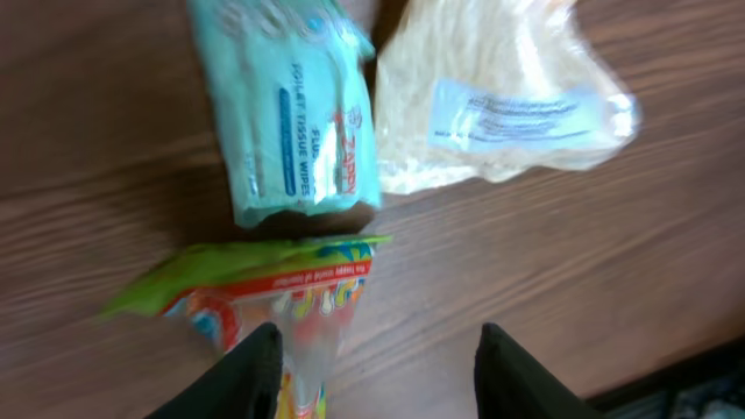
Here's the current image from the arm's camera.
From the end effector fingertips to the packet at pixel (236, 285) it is 95 mm.
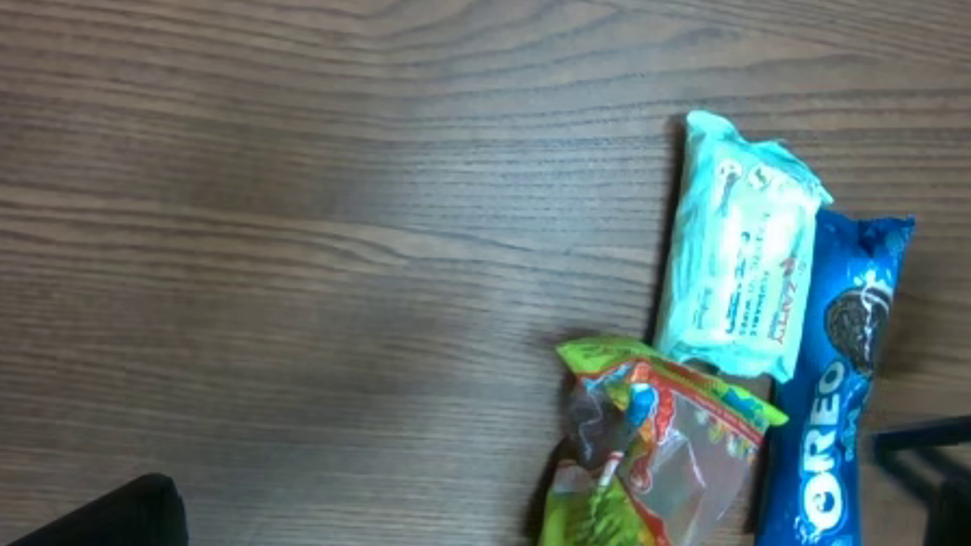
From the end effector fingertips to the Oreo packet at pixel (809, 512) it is 303 mm.
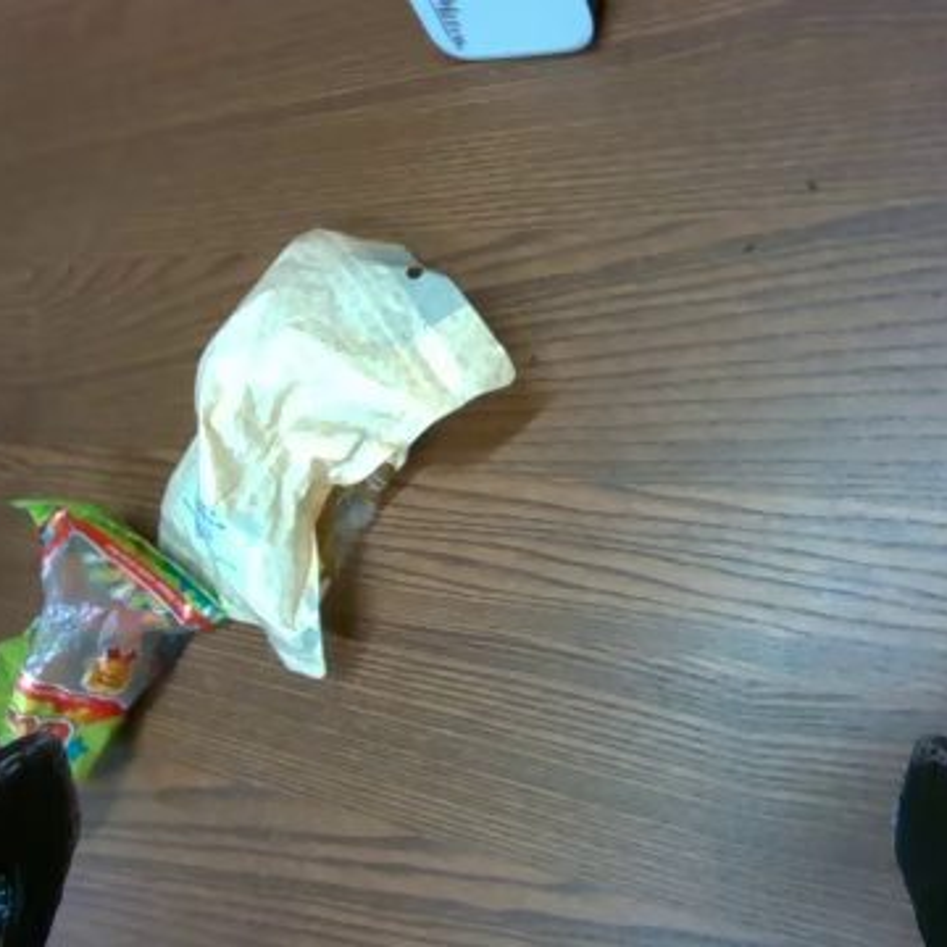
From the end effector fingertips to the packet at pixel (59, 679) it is 383 mm.
